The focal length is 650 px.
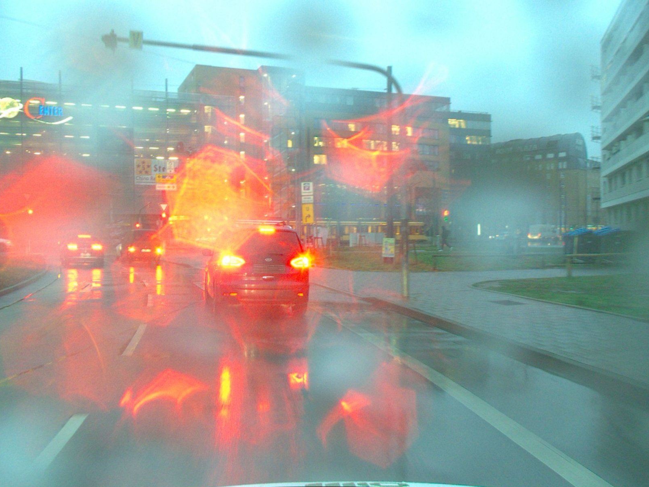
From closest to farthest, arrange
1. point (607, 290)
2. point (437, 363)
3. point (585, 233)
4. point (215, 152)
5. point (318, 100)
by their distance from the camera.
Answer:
point (437, 363)
point (607, 290)
point (585, 233)
point (318, 100)
point (215, 152)

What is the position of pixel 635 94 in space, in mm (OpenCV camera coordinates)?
(25998, -11883, 54725)

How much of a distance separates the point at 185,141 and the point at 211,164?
8.67 ft

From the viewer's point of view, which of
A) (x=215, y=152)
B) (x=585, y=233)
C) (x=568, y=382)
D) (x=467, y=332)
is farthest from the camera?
(x=215, y=152)

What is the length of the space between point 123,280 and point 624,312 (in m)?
45.2

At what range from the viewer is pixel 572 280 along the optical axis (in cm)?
1820

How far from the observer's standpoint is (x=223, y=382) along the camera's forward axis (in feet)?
37.8

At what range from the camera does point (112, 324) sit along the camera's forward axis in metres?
11.1

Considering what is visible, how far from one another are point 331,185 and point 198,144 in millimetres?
24491

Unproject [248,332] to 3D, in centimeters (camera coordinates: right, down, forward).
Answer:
(-138, 154, 1180)

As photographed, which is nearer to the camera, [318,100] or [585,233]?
[585,233]

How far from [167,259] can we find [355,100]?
27.3 meters

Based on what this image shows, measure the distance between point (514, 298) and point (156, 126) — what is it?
4205 cm

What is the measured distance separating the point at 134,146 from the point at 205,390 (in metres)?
42.9

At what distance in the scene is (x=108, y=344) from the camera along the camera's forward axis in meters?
9.29

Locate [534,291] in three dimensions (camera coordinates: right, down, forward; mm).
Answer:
(5102, 1116, 15956)

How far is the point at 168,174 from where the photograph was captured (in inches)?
2058

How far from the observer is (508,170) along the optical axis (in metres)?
33.0

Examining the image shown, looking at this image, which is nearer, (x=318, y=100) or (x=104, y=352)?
(x=104, y=352)

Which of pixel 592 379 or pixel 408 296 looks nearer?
pixel 592 379

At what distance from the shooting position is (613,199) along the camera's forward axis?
216 feet

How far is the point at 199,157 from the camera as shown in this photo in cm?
5262

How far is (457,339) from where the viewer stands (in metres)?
10.4
